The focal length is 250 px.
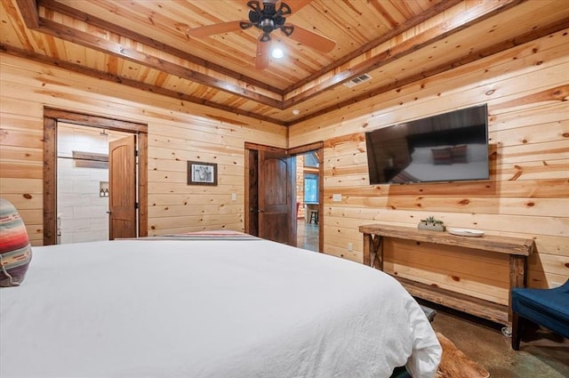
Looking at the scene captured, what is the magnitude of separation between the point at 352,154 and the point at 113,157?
3.50 m

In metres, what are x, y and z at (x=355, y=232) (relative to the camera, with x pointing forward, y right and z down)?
(3.61, 1.03, 0.63)

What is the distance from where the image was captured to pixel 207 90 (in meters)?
3.38

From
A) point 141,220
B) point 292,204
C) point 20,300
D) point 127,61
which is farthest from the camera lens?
point 292,204

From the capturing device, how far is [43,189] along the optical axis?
8.49 feet

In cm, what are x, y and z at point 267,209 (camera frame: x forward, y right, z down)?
(443, -31, 36)

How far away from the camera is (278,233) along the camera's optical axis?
4.59 metres

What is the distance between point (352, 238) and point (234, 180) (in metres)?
2.06

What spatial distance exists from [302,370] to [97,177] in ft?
16.7

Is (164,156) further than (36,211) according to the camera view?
Yes

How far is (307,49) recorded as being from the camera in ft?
9.10

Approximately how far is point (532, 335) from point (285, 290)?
2.49 metres

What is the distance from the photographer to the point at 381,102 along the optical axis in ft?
11.0

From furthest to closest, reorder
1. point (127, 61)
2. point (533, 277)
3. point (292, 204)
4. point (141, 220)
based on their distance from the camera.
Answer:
1. point (292, 204)
2. point (141, 220)
3. point (127, 61)
4. point (533, 277)

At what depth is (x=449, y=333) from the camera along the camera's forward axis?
7.17 ft

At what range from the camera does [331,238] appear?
12.9ft

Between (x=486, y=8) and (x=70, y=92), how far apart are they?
4075 millimetres

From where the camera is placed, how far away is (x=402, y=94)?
3.14m

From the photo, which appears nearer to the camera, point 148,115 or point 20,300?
point 20,300

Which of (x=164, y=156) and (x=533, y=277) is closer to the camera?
(x=533, y=277)

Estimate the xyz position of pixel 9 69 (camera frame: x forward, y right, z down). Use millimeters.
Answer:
(2465, -2733, -1183)

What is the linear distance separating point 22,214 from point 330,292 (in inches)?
126

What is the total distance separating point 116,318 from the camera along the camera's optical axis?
2.44ft
